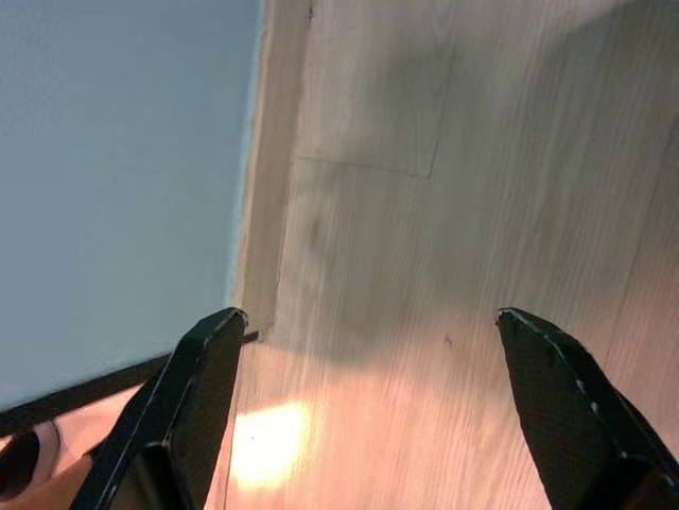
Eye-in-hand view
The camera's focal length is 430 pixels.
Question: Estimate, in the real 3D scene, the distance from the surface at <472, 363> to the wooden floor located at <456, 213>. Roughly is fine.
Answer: 14 centimetres

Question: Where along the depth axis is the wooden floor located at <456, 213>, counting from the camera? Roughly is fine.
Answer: 41 centimetres

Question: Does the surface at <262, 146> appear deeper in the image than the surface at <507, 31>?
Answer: Yes

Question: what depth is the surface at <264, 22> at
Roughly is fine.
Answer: 42 centimetres

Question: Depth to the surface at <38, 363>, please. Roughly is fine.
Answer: 31 centimetres

